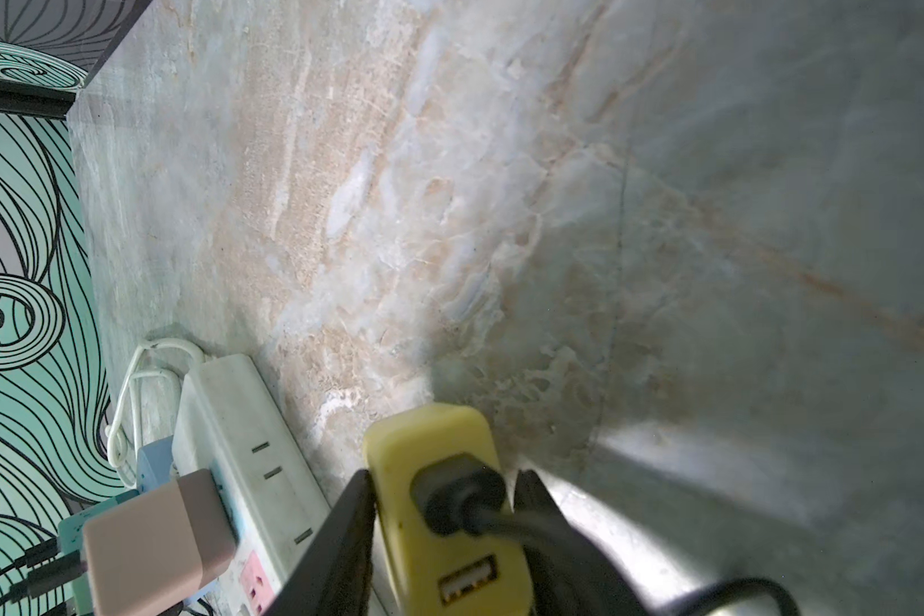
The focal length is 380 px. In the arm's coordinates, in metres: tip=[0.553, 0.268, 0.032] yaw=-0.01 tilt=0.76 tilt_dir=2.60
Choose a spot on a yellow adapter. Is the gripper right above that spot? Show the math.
Yellow adapter: pixel (437, 532)
Spot straight below the gripper: (438, 492)
Gap right in the image ≈ 0.013 m
Gap up in the image ≈ 0.007 m, after correcting for the viewing angle (in raw pixels, the point is below the landing spot)
Image right, in the arm's axes = (cos(yaw), sin(yaw)) = (cos(-0.01), sin(-0.01)) = (1.000, -0.010)
Image up, in the arm's axes = (-sin(yaw), cos(yaw)) = (0.010, 1.000)
Move = gap right * image right + gap up * image up = 0.013 * (1.000, -0.010) + 0.007 * (0.010, 1.000) = (0.013, 0.007) m
Goal = tip + move = (0.553, 0.268) + (0.013, 0.007) = (0.566, 0.275) m
Length of the move = sqrt(0.013^2 + 0.007^2) = 0.015 m
Lined up (within 0.02 m)? 0.015 < 0.02, so yes
